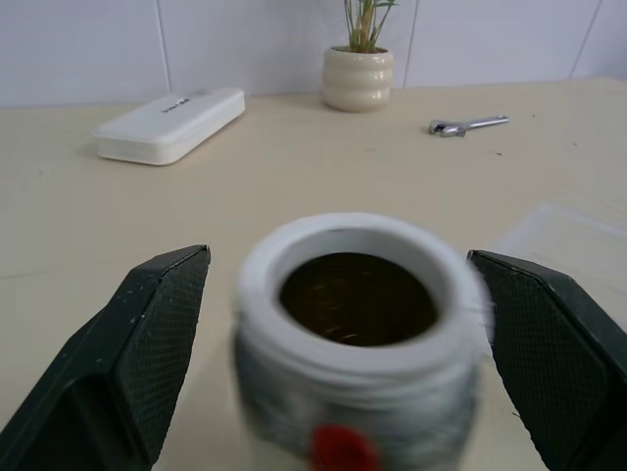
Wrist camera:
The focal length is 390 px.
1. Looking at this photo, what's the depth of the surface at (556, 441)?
Maybe 6.6 cm.
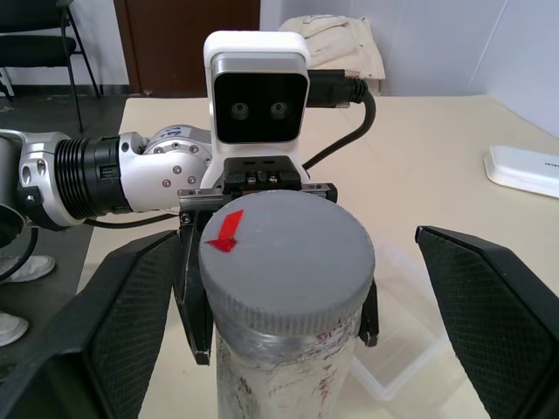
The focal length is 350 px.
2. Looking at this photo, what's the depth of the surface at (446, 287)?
Maybe 8.8 cm.
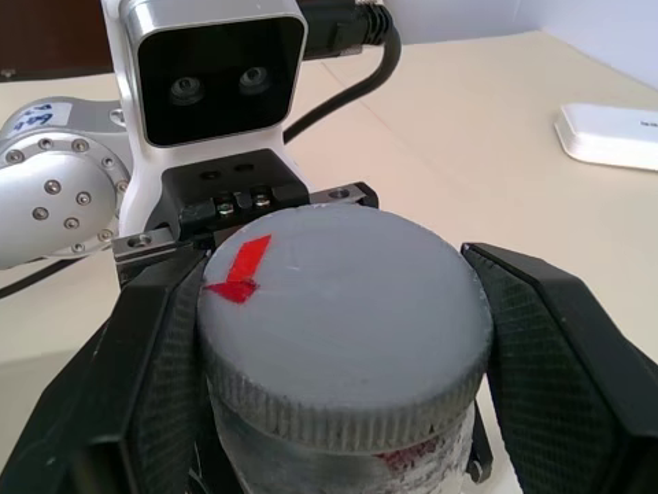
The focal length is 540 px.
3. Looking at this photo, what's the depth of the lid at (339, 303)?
Maybe 8.6 cm.
